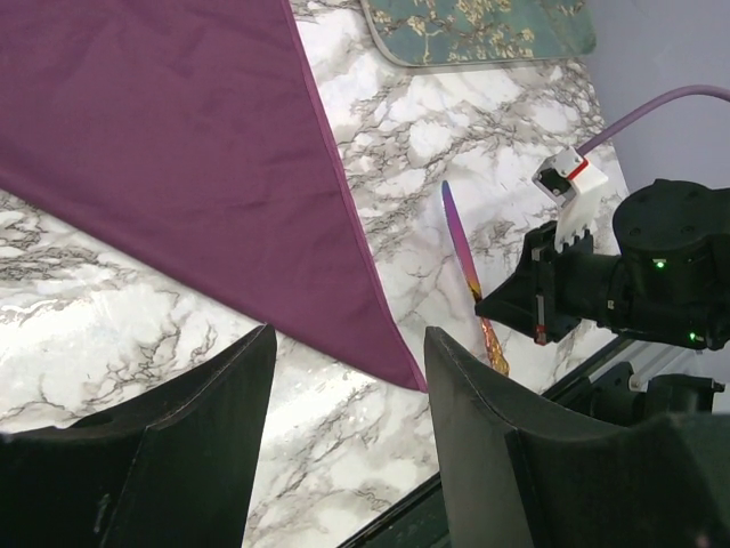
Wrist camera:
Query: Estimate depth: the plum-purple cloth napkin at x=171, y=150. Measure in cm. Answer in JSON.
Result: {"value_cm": 36}
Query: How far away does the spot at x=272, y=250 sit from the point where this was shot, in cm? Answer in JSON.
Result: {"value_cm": 39}
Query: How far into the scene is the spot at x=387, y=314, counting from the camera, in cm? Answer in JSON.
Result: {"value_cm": 44}
